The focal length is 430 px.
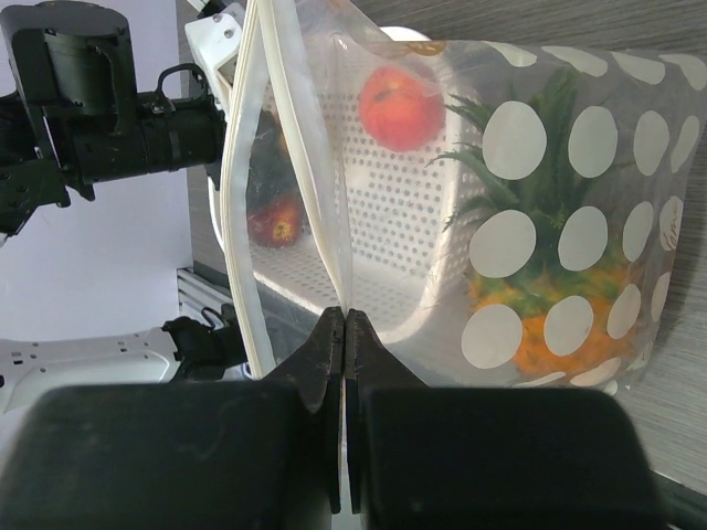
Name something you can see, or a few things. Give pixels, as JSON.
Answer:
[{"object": "zipper", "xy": [233, 166]}]

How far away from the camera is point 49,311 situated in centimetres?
76.0

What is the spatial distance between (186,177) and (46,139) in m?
0.60

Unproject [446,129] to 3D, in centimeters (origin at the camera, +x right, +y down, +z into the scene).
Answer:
(3.5, -5.2, 16.5)

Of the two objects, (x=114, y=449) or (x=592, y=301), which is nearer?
(x=114, y=449)

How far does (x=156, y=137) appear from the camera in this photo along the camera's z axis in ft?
1.08

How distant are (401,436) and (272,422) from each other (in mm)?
11

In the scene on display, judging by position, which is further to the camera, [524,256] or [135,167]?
[135,167]

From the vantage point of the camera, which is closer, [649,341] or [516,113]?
[516,113]

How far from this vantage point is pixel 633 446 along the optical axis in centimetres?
3.3

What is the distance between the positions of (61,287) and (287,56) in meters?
0.81

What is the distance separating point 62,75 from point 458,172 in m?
0.26

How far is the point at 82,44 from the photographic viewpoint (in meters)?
0.26

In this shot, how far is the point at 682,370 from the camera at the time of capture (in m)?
0.28

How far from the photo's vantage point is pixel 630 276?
0.726 feet

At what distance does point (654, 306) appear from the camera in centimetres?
25.6

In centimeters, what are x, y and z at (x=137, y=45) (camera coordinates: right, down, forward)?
(-38.3, -38.5, 75.3)

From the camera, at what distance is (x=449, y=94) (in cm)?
16.3
